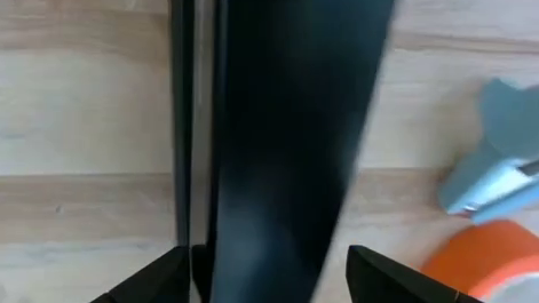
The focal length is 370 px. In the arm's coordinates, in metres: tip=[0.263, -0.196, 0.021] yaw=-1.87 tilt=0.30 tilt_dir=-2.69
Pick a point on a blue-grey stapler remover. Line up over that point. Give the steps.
Blue-grey stapler remover: pixel (526, 144)
Where the gripper would land: (267, 258)
Error right in the image ≈ 0.085 m
Error up in the image ≈ 0.025 m
Image right, in the arm's axes = (cos(yaw), sin(yaw)) = (cos(-1.87), sin(-1.87)) = (-0.295, -0.956)
Image up, in the arm's axes = (-sin(yaw), cos(yaw)) = (0.956, -0.295)
Move = error right · image right + error up · image up = 0.085 · (-0.295, -0.956) + 0.025 · (0.956, -0.295) = (-0.001, -0.089) m
New position = tip + move = (0.263, -0.196) + (-0.001, -0.089) = (0.262, -0.285) m
Length of the move = √((-0.001)² + (-0.089)²) = 0.089 m
Lined up before moving (within 0.02 m)? 0.089 ≥ 0.02, so no
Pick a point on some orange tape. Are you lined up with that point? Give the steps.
Orange tape: pixel (499, 269)
Where the gripper would land: (267, 258)
Error right in the image ≈ 0.096 m
Error up in the image ≈ -0.027 m
Image right, in the arm's axes = (cos(yaw), sin(yaw)) = (cos(-1.87), sin(-1.87)) = (-0.295, -0.956)
Image up, in the arm's axes = (-sin(yaw), cos(yaw)) = (0.956, -0.295)
Move = error right · image right + error up · image up = 0.096 · (-0.295, -0.956) + (-0.027) · (0.956, -0.295) = (-0.054, -0.084) m
New position = tip + move = (0.263, -0.196) + (-0.054, -0.084) = (0.209, -0.280) m
Length of the move = √((-0.054)² + (-0.084)²) = 0.100 m
Lined up (within 0.02 m)? 0.100 ≥ 0.02, so no
